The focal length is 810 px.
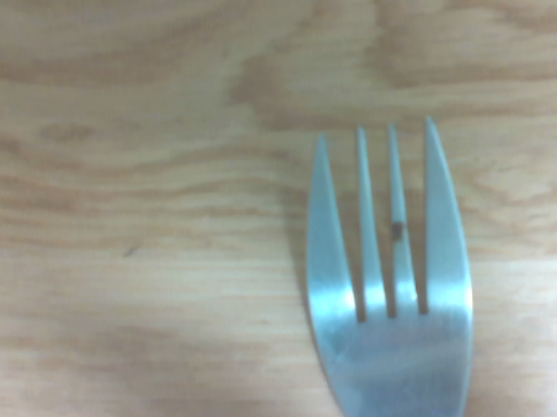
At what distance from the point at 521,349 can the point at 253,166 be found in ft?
0.19

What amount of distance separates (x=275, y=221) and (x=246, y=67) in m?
0.03

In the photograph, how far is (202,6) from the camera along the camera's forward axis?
0.14 metres

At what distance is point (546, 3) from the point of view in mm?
142

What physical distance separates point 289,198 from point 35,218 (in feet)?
0.15

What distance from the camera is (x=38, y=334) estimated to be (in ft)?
0.49

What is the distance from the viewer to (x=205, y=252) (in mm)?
147

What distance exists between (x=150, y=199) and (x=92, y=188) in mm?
10

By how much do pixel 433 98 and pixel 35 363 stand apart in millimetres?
85

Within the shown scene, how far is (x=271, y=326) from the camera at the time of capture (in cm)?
14.7

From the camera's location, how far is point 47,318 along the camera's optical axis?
5.84 inches

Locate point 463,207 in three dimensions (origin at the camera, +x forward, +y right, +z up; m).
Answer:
(0.144, 0.033, 0.000)

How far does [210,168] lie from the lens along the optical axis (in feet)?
0.48

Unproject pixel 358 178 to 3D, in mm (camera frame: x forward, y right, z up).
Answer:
(145, 14, 5)

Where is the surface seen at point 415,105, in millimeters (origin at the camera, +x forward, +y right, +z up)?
(144, 24, 18)

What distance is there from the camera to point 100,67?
14.5 cm

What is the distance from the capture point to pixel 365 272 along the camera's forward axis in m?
0.14
